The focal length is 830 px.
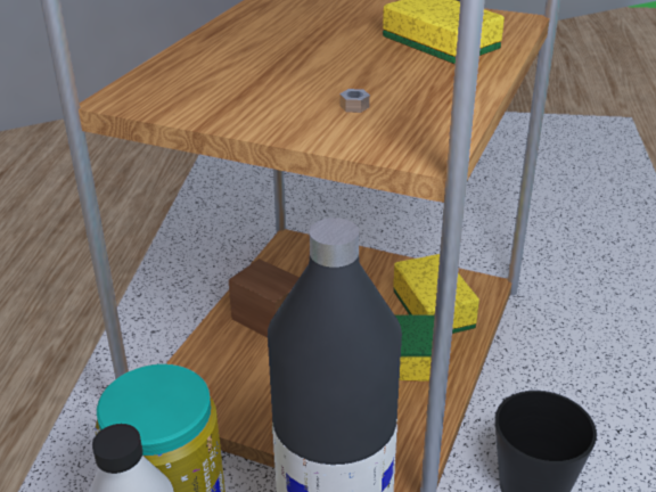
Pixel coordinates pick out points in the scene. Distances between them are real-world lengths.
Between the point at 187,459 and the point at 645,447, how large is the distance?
1.410ft

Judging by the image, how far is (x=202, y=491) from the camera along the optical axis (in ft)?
2.026

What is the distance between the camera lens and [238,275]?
2.847ft

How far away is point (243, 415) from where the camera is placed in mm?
776

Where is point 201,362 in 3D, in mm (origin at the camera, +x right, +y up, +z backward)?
(-128, -118, -836)

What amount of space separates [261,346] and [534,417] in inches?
11.23

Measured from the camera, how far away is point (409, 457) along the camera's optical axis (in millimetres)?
732

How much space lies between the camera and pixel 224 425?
0.765m

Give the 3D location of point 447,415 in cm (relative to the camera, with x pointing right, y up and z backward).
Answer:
(11.1, -15.8, -77.4)

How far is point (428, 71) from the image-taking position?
66.6 centimetres

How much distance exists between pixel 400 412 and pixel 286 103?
324mm

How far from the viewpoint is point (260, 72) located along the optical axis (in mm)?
667

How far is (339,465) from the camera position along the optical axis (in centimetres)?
54.9

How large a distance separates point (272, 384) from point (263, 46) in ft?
1.036

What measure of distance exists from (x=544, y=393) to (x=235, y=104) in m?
0.359

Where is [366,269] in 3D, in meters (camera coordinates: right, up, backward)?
(0.045, -0.027, -0.968)

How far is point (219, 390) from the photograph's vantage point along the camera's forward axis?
0.803m
